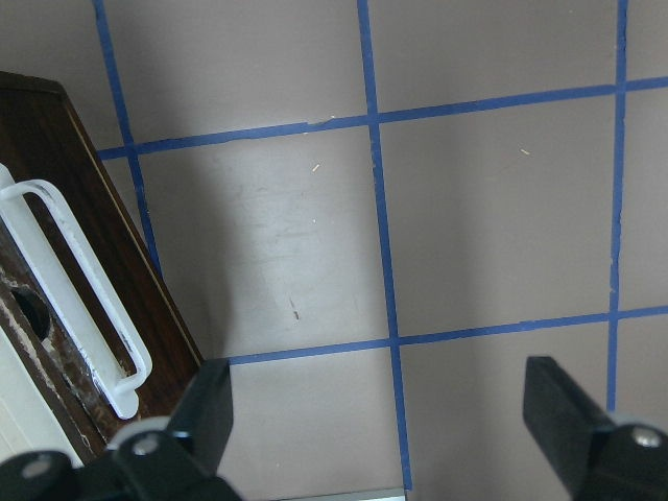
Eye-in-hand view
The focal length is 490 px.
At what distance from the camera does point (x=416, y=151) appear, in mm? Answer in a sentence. Point (x=416, y=151) lies at roughly 477mm from the camera.
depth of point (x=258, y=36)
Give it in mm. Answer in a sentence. Looking through the camera, point (x=258, y=36) is about 448mm away.
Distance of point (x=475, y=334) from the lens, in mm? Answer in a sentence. Point (x=475, y=334) appears at a camera distance of 527mm.
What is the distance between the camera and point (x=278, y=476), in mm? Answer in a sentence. The depth of point (x=278, y=476) is 569mm.
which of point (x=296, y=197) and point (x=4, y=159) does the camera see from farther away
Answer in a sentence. Of point (x=296, y=197) and point (x=4, y=159), the one sitting further away is point (x=296, y=197).
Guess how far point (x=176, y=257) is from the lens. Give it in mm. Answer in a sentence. The distance between the lens and point (x=176, y=257) is 500mm.
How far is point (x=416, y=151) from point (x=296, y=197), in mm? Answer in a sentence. Point (x=296, y=197) lies at a distance from point (x=416, y=151) of about 126mm.
